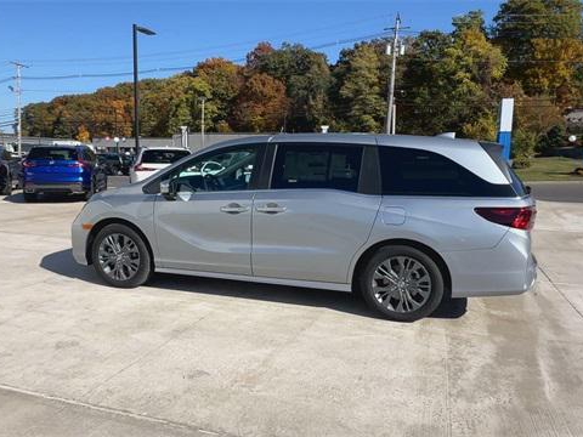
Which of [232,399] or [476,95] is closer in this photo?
[232,399]

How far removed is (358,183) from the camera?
520cm

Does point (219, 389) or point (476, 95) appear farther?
point (476, 95)

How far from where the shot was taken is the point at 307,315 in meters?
5.33

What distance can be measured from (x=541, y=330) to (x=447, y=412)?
83.9 inches

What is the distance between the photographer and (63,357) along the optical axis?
421 centimetres

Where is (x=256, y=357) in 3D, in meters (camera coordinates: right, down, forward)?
(-0.27, 1.08, 4.29)

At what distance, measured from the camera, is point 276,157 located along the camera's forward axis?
5.53 meters

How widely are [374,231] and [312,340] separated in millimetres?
1159

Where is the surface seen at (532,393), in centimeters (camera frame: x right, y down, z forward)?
(166, 121, 378)

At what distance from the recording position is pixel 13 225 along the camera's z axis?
10540 mm

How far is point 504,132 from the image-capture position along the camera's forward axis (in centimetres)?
1697

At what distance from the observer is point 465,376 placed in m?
4.03

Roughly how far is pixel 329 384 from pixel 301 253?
1698 millimetres

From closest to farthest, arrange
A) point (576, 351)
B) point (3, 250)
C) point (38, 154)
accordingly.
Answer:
point (576, 351) → point (3, 250) → point (38, 154)

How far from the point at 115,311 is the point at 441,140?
3529mm

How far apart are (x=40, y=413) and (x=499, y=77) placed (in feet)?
194

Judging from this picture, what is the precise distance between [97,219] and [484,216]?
13.3 ft

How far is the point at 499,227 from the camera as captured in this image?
480 centimetres

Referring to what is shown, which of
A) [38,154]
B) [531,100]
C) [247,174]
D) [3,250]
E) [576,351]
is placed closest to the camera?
[576,351]

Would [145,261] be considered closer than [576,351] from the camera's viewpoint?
No

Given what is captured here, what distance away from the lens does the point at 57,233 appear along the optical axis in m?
9.63

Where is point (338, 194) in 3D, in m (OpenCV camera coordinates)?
(0.44, -0.22, 5.21)
